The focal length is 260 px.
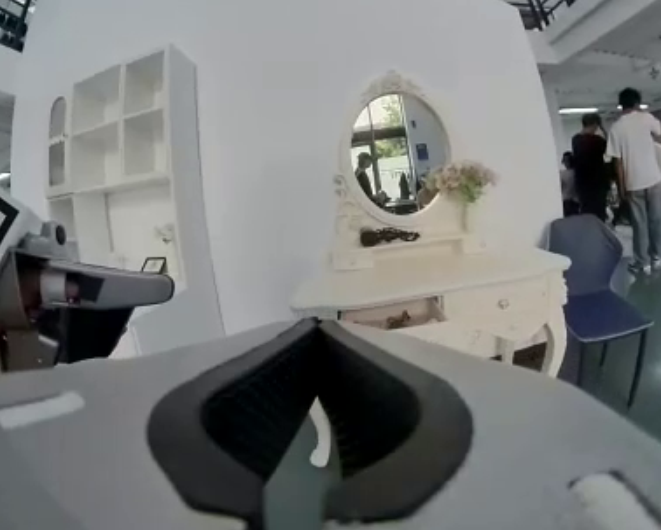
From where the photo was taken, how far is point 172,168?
0.935 metres

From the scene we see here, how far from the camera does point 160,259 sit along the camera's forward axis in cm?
117.3

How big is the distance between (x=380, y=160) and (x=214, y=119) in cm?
83.7

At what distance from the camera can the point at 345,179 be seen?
3.585ft

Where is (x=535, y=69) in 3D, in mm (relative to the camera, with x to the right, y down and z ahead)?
(1106, -936, 923)

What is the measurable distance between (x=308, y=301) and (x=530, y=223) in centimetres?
114.1

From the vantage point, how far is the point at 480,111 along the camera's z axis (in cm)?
100.1

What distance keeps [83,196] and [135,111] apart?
0.566m

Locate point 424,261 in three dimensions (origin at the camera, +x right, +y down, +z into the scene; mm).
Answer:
(386, -5, 1077)

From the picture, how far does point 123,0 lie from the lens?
867mm

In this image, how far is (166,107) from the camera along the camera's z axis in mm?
861

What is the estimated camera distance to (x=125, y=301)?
0.175m

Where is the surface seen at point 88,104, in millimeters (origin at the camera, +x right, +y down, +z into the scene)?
(-1325, -780, 919)

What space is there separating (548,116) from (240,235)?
168.7 cm

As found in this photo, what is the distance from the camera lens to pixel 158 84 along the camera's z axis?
0.954 meters

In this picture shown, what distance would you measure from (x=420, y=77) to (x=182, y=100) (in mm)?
1125

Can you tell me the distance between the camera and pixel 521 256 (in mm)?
904

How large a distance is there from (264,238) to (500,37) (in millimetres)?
1599
